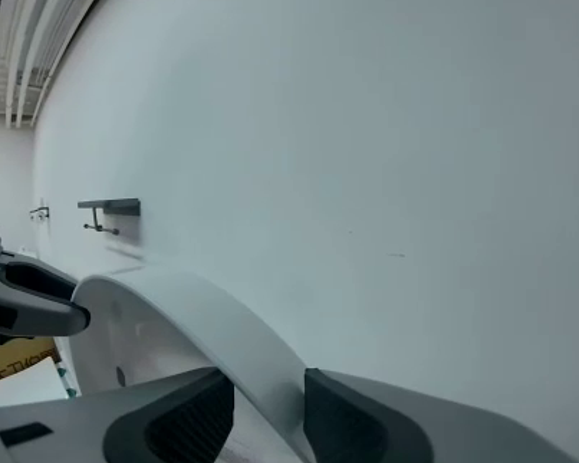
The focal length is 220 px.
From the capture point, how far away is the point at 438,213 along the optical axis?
25.6cm

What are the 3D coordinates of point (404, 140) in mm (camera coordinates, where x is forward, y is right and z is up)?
(272, 154, 125)

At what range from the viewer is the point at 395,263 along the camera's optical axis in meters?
0.28

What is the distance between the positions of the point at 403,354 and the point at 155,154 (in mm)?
672

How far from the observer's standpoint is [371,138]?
0.955 feet

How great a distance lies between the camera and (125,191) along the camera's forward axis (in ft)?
1.86

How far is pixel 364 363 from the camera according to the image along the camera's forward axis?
29.6 centimetres

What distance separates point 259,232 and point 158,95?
1.600 ft

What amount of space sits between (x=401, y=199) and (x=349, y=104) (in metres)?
0.16

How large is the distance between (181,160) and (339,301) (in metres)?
0.44

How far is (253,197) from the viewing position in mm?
374

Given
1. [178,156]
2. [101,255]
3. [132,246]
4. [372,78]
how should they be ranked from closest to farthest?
[372,78] → [178,156] → [132,246] → [101,255]

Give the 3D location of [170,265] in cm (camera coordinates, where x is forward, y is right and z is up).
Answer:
(48.4, -29.4, -7.8)

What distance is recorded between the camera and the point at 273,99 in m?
0.35

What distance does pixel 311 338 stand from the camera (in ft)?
1.10

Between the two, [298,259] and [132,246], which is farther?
[132,246]

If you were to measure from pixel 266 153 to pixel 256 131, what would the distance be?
4.8cm

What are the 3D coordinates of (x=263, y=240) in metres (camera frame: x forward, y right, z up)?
(0.368, -0.044, -0.016)

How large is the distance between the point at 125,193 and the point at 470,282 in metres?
0.83

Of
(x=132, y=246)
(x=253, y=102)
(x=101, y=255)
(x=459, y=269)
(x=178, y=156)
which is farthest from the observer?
(x=101, y=255)

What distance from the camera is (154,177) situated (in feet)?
1.63

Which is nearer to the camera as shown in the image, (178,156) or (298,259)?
(298,259)
